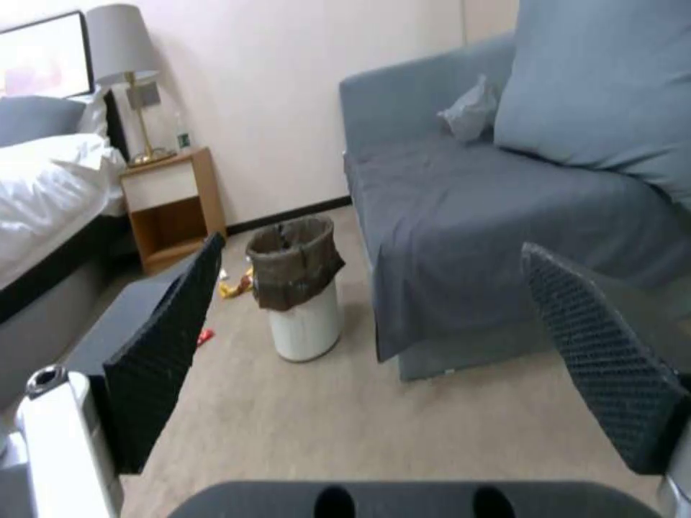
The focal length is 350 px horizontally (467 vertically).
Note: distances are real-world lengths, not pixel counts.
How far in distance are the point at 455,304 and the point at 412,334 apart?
0.330ft

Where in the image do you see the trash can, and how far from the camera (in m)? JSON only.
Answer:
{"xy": [299, 283], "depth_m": 0.912}

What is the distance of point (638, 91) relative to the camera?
0.72 meters

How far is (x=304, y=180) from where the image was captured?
2.14 metres

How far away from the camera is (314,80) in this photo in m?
1.98

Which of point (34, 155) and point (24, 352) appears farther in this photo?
point (34, 155)

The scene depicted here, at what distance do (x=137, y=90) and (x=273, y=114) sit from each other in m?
0.74

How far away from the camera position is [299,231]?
1.11 m

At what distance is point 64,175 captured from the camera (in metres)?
1.40

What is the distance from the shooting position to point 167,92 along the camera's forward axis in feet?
6.31

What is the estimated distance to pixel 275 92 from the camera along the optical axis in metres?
1.98

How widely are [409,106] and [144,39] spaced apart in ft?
4.53

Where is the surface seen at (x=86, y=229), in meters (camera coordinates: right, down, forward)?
(-1.154, -0.093, 1.522)

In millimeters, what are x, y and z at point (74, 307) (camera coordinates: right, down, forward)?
(-1150, 156, 1452)

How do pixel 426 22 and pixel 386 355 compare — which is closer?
pixel 386 355

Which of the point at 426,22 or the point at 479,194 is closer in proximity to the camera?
the point at 479,194

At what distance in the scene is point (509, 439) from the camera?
25.30 inches

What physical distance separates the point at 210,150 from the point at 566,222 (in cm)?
185.6
